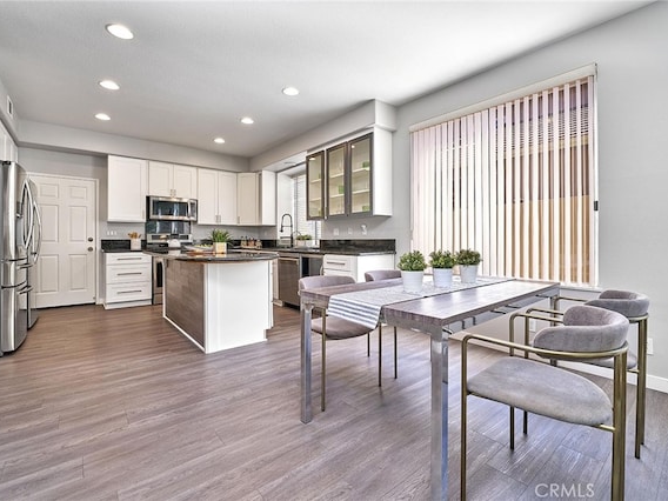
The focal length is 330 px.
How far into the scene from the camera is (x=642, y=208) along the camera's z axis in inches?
95.9

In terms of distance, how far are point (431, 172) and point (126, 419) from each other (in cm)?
357

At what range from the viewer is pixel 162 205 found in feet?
18.9

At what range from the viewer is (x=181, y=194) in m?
5.98

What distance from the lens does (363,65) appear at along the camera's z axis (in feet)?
10.5

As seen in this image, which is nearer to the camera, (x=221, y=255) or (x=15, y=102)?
(x=221, y=255)

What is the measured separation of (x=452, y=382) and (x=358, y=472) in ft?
3.96

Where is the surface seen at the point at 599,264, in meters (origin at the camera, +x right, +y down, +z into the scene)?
(2.08, 0.11, 2.65)

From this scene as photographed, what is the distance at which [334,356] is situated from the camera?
3010mm

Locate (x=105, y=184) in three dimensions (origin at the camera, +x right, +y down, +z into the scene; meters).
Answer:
(-3.87, -1.12, 5.54)

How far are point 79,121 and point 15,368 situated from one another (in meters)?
3.59

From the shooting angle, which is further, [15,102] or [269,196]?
[269,196]

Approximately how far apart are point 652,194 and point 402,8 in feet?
7.29

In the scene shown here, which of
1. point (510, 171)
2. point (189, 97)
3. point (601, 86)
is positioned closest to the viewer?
point (601, 86)

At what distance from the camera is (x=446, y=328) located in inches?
49.6

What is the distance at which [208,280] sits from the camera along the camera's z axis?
3094 millimetres

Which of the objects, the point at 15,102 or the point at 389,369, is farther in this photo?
the point at 15,102

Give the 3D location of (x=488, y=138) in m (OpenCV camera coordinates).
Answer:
(1.53, -1.11, 3.32)

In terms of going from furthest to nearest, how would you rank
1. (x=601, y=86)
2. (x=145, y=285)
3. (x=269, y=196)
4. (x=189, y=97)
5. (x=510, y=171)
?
(x=269, y=196) → (x=145, y=285) → (x=189, y=97) → (x=510, y=171) → (x=601, y=86)

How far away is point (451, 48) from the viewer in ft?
9.61

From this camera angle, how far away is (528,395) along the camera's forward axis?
1.25 metres

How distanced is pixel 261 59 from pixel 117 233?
4.27 metres

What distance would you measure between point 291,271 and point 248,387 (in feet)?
9.07
